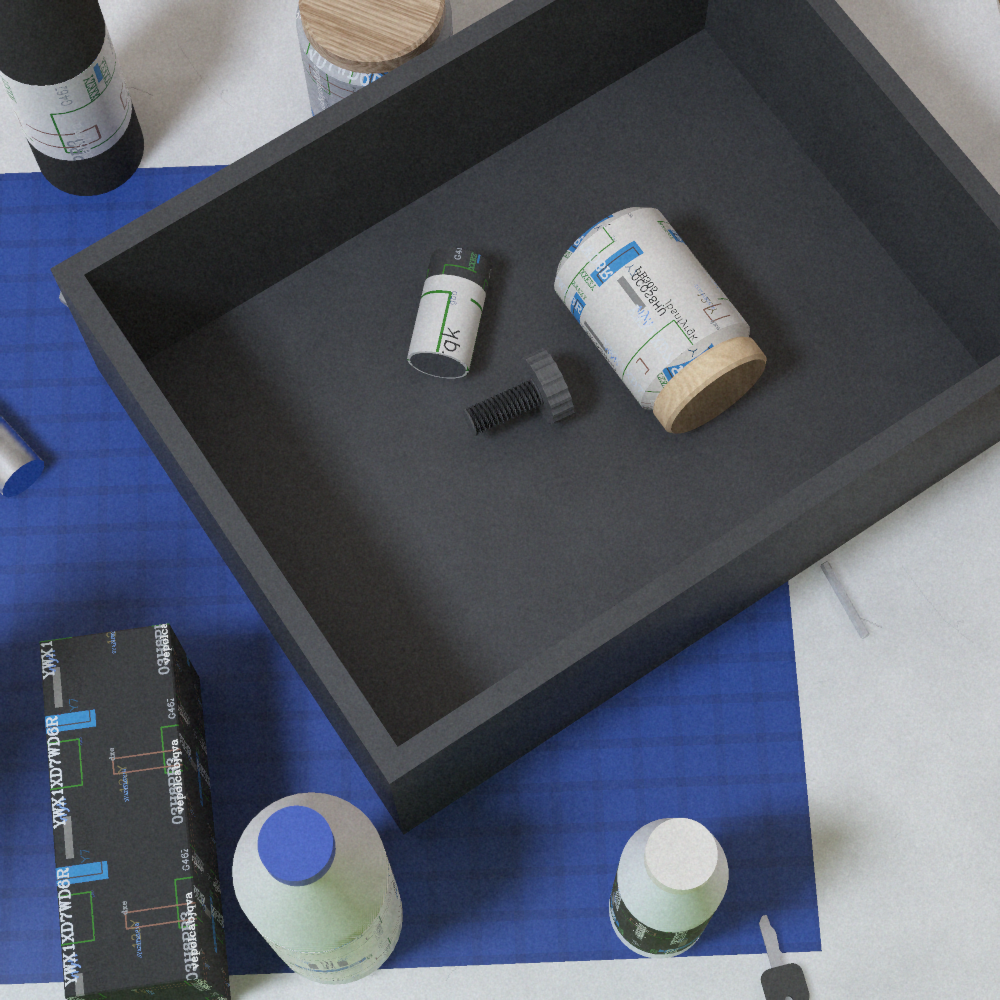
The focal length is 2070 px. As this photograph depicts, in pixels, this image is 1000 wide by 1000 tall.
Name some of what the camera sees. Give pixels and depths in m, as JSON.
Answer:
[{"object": "jar", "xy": [659, 318], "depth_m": 1.031}, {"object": "bolt", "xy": [525, 396], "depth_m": 1.062}]

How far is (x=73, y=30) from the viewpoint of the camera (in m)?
1.003

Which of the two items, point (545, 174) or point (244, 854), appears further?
point (545, 174)

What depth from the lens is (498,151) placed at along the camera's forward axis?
113.9 cm

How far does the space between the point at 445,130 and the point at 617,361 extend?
15.5 centimetres

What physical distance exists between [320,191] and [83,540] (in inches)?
8.56

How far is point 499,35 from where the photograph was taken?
1032 mm

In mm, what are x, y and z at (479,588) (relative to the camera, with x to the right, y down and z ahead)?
(-10, 45, 1054)

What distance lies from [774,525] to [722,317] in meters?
0.140

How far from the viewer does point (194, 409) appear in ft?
3.571

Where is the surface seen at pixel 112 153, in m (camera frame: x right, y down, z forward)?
(-0.207, -0.185, 1.106)

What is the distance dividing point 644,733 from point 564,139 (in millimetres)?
336

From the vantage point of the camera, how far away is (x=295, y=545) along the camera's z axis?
1.063 m

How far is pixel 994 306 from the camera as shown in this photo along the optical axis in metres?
1.040

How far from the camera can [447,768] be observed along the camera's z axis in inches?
37.26

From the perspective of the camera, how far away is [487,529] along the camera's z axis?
106.5 centimetres

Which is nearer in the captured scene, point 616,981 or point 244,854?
point 244,854

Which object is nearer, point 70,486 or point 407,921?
point 407,921
